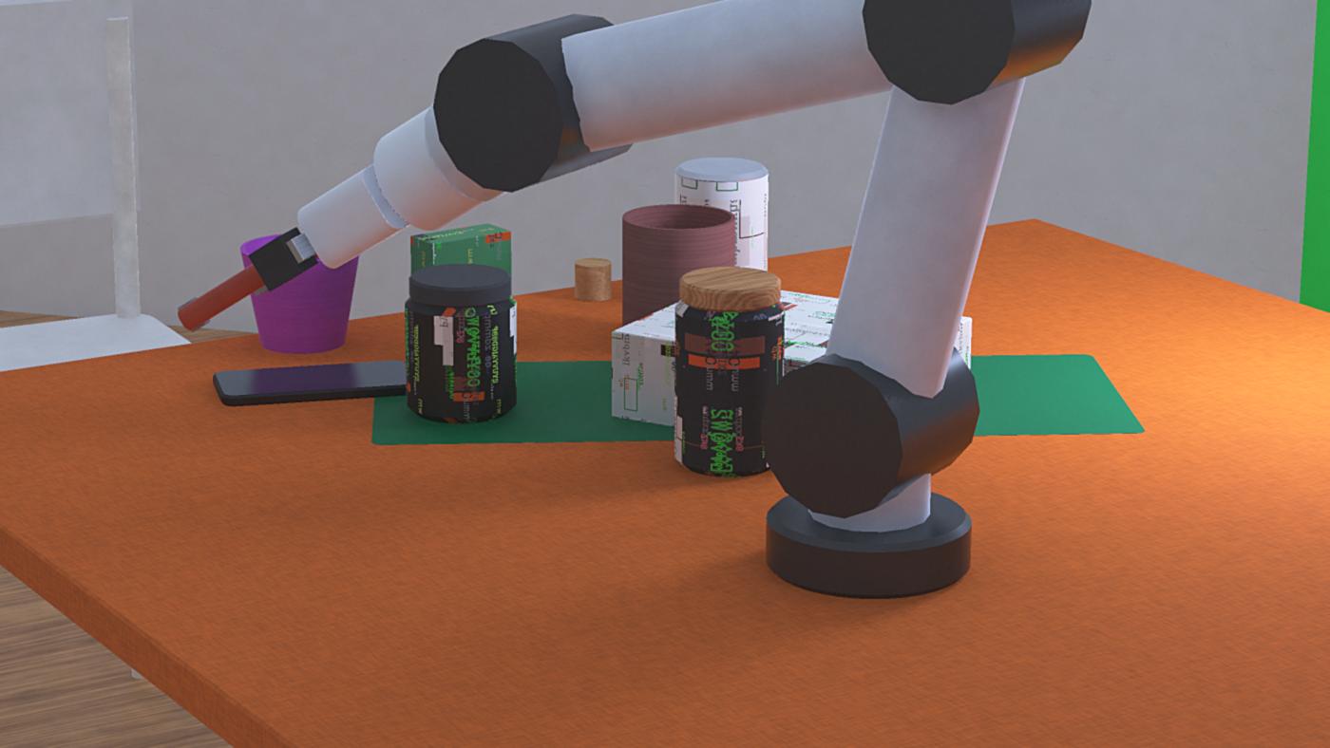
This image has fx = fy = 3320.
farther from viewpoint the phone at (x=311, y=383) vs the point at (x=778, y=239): point at (x=778, y=239)
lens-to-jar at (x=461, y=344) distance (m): 2.31
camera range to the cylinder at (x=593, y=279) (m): 2.66
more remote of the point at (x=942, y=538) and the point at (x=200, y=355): point at (x=200, y=355)
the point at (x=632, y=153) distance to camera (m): 5.36
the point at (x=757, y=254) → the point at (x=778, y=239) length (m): 2.70
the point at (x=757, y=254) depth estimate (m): 2.63
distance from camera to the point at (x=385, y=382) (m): 2.41
